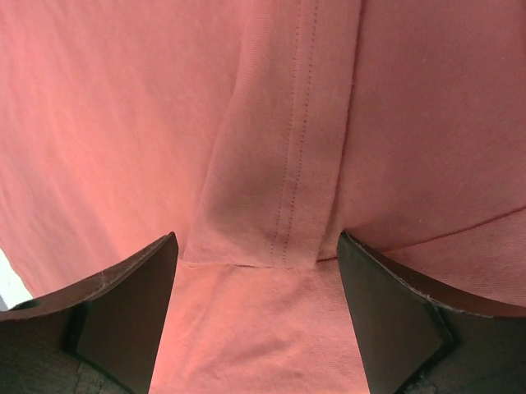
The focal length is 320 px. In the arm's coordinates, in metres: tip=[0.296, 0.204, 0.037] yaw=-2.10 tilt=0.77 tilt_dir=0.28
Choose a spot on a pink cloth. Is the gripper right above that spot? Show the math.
Pink cloth: at (196, 119)
Where the gripper would land: (271, 232)
Gap right in the picture: about -0.055 m
Gap up in the picture: about 0.050 m
Picture right, in the arm's axes = (cos(yaw), sin(yaw)) = (cos(-2.10), sin(-2.10)) = (-0.505, -0.863)
Picture up, in the arm's axes = (-sin(yaw), cos(yaw)) = (0.863, -0.505)
Move = gap right * picture right + gap up * picture up = -0.055 * (-0.505, -0.863) + 0.050 * (0.863, -0.505) = (0.071, 0.022) m
Goal = tip + move = (0.296, 0.204) + (0.071, 0.022) = (0.367, 0.226) m
Length of the move = sqrt(0.071^2 + 0.022^2) = 0.074 m
Lined up (within 0.02 m)? 0.074 >= 0.02, so no
